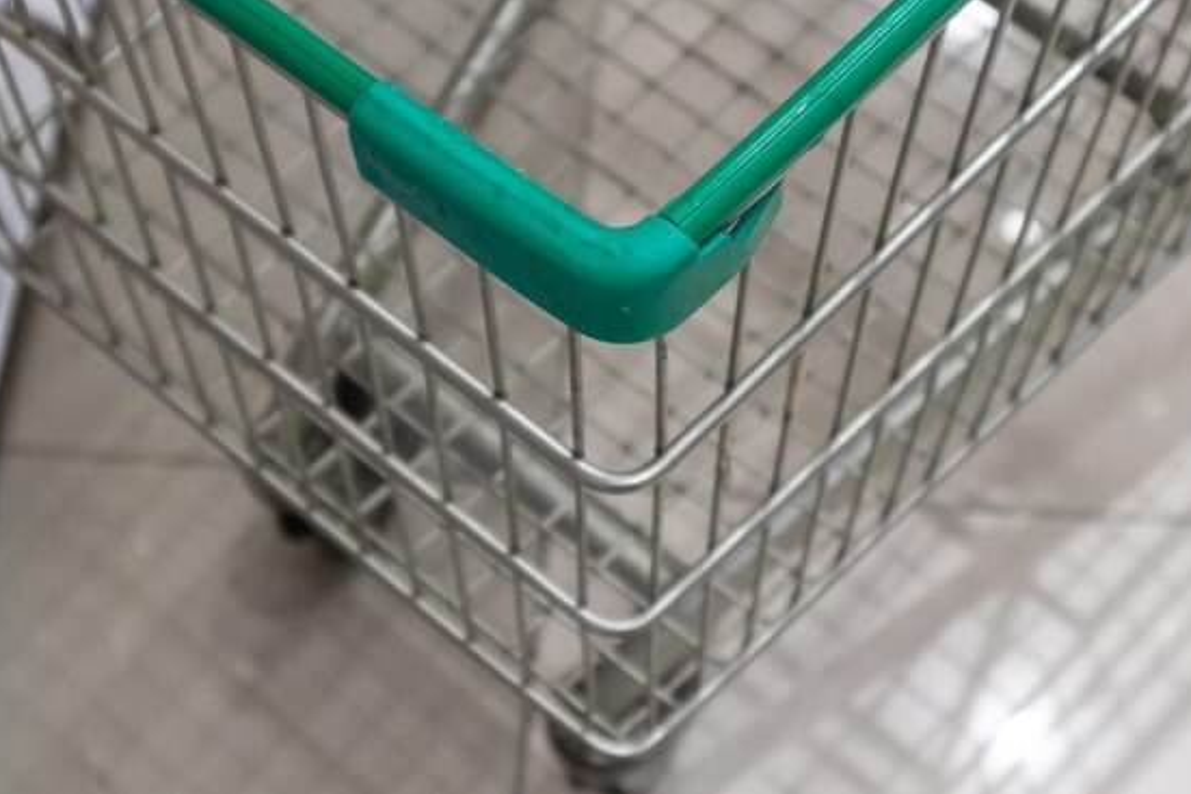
Given pixel (485, 446) and pixel (805, 128), the farther one from the lens is pixel (485, 446).
The green plastic corner cap at (545, 226) appears at a camera distance of 97.7 centimetres.
The distance from the camera to pixel (565, 249) is 97.5 centimetres.
Pixel (394, 109) and the green plastic corner cap at (545, 226) sit about 6.6 centimetres from each other.
In this image, the depth of pixel (394, 109) is roughly 99.0 centimetres.
Straight-line distance, pixel (565, 249) to pixel (805, 128): 9.0 centimetres.
